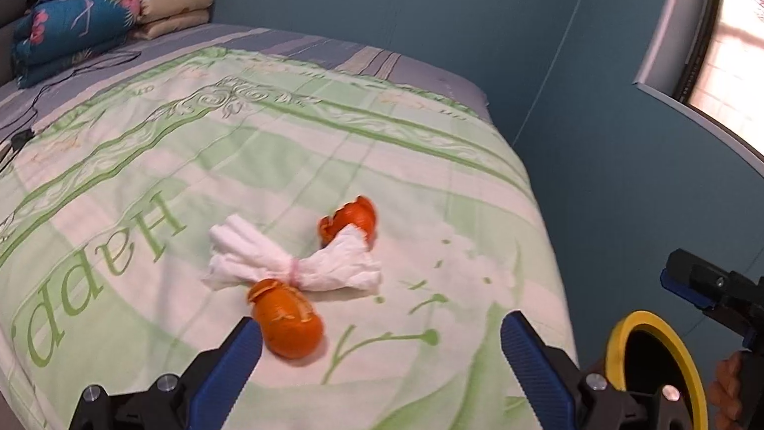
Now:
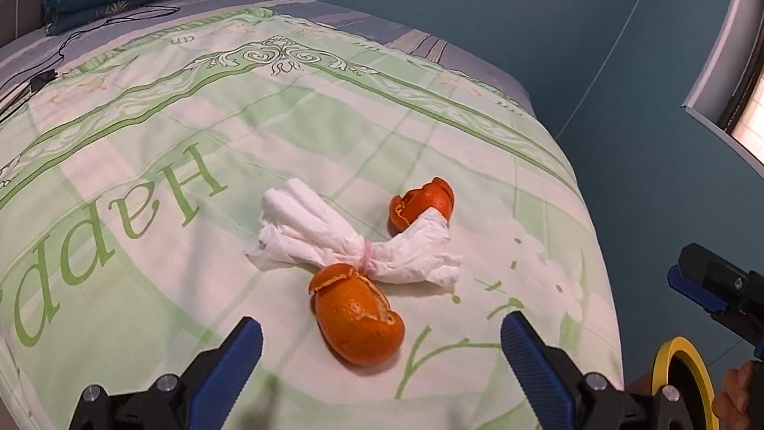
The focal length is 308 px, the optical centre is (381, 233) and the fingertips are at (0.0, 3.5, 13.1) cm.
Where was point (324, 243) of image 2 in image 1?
[259, 264]
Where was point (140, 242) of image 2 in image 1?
[122, 278]
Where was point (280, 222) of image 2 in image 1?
[225, 251]
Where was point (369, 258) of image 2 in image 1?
[295, 272]
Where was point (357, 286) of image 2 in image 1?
[281, 295]
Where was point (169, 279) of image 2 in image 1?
[146, 304]
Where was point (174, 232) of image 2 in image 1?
[148, 267]
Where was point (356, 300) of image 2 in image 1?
[280, 306]
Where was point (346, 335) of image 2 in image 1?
[271, 334]
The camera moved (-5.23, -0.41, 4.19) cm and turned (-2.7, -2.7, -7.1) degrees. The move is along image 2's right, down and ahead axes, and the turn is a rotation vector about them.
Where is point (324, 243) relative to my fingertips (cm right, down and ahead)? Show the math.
Match in image 1: (259, 264)
Lens distortion: too large to triangulate
Estimated depth ≈ 19.6 cm
Right of the camera = (x - centre x) * depth / focal length = (324 - 381) * 19.6 / 308 = -3.6 cm
Down from the camera = (y - centre y) * depth / focal length = (243 - 233) * 19.6 / 308 = 0.6 cm
Offset = (right, down, depth) - fingertips = (-3.6, 0.6, 19.6) - (0.0, 3.5, 13.1) = (-3.6, -2.9, 6.5) cm
Between the fingers? no
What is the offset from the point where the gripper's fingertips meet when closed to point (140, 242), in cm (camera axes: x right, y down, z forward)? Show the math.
Match in image 1: (122, 278)
Lens distortion: too large to triangulate
Estimated depth ≈ 16.8 cm
Right of the camera ≈ -17.1 cm
Down from the camera ≈ 0.7 cm
Offset = (right, down, depth) - fingertips = (-17.1, 0.7, 16.8) - (0.0, 3.5, 13.1) = (-17.1, -2.8, 3.7) cm
Between the fingers? no
